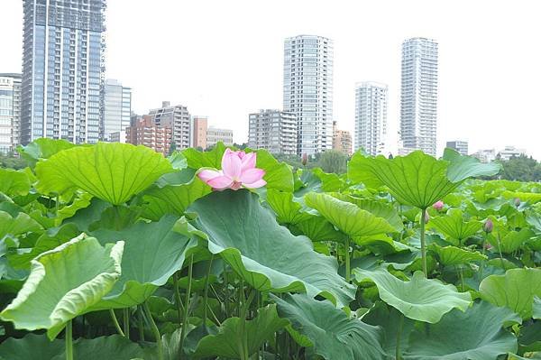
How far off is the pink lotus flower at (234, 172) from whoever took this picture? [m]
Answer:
2.966 m
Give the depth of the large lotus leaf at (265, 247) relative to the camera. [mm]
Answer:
2988 mm
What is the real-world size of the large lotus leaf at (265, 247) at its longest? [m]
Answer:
0.568 m
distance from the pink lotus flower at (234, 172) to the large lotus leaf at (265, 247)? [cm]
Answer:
25.4 cm
